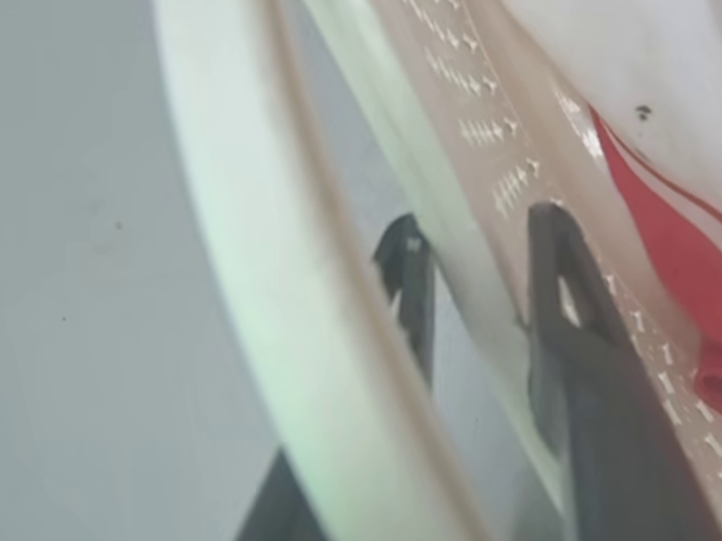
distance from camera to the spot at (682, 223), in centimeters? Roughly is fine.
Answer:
From the viewpoint of this photo, the spot at (682, 223) is 20 centimeters away.
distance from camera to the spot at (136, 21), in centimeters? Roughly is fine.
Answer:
From the viewpoint of this photo, the spot at (136, 21) is 47 centimeters away.
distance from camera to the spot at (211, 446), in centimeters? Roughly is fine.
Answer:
From the viewpoint of this photo, the spot at (211, 446) is 49 centimeters away.
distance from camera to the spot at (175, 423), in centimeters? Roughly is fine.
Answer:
From the viewpoint of this photo, the spot at (175, 423) is 50 centimeters away.
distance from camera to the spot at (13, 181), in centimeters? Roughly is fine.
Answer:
From the viewpoint of this photo, the spot at (13, 181) is 50 centimeters away.
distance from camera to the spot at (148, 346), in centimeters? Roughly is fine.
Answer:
From the viewpoint of this photo, the spot at (148, 346) is 49 centimeters away.
